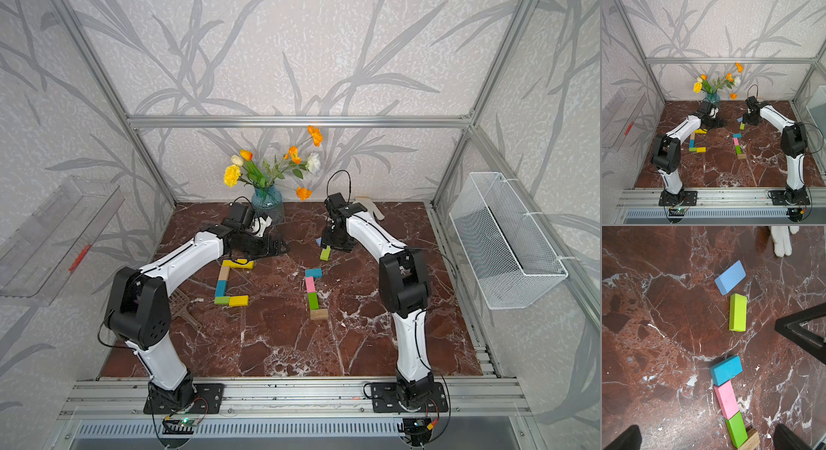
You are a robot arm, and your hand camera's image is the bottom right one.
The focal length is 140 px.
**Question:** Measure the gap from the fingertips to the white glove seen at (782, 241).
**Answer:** 16.6 inches

